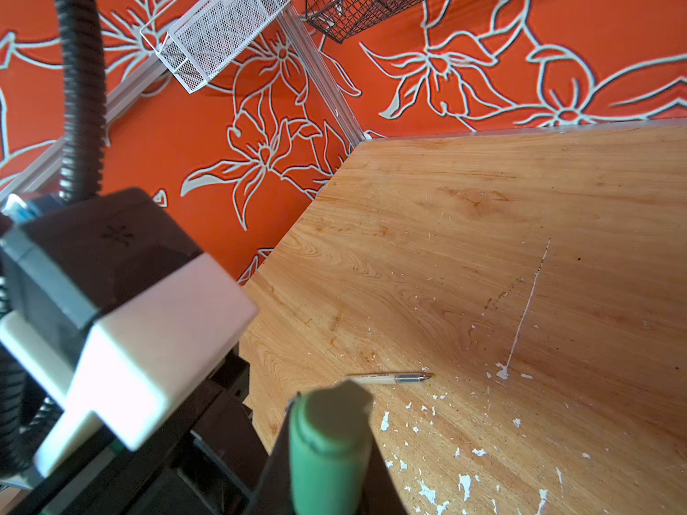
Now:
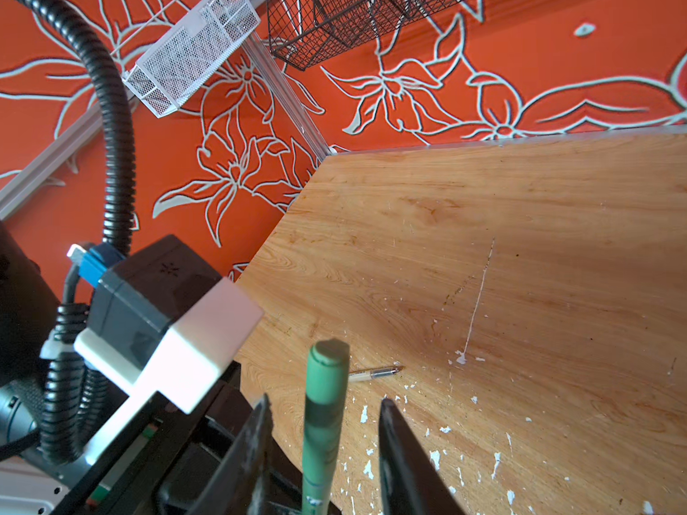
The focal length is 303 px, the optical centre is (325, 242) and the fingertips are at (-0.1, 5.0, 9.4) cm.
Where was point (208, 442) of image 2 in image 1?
[189, 468]
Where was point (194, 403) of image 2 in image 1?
[140, 436]
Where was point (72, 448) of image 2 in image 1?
[13, 459]
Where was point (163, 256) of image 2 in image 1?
[112, 216]
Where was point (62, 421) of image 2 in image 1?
out of view
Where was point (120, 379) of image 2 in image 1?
[51, 386]
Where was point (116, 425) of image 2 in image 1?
[57, 441]
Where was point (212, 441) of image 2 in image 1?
[194, 467]
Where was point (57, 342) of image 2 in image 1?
out of view
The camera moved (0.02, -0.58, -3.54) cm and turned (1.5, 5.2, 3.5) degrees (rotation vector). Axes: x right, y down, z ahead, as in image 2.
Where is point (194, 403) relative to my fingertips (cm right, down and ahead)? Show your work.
Match in image 1: (140, 436)
Lens distortion: small
Corrected for the turn = (140, 436) rotated by (-1.5, -5.2, -3.5) degrees = (110, 473)
Parallax in x = 110 - 194 = -84 px
Pixels from centre = 110 - 325 = -215 px
Depth = (focal length * move right - pixels from centre * move ahead) / parallax = (303 * 0.02 - (-215) * (-3.54)) / (-84) = (6.06 - 761.1) / (-84) = -755.04 / (-84) = 9.0 cm
Right of the camera ~ -3.9 cm
Down from the camera ~ 4.5 cm
From the fingertips = (right, down, depth) - fingertips = (-3.9, 4.5, 9.0) - (-0.1, 5.0, 9.4) = (-3.8, -0.5, -0.4) cm
Between the fingers? maybe
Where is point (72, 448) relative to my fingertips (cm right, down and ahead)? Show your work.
Match in image 1: (13, 459)
Lens distortion: small
Corrected for the turn = (13, 459) rotated by (-1.5, -5.2, -3.5) degrees = (-41, 518)
Parallax in x = -41 - 72 = -113 px
Pixels from centre = -41 - 325 = -366 px
Depth = (focal length * move right - pixels from centre * move ahead) / parallax = (303 * 0.02 - (-366) * (-3.54)) / (-113) = (6.06 - 1295.64) / (-113) = -1289.58 / (-113) = 11.4 cm
Right of the camera ~ -9.5 cm
Down from the camera ~ 7.3 cm
From the fingertips = (right, down, depth) - fingertips = (-9.5, 7.3, 11.4) - (-0.1, 5.0, 9.4) = (-9.4, 2.3, 2.0) cm
Between the fingers? no
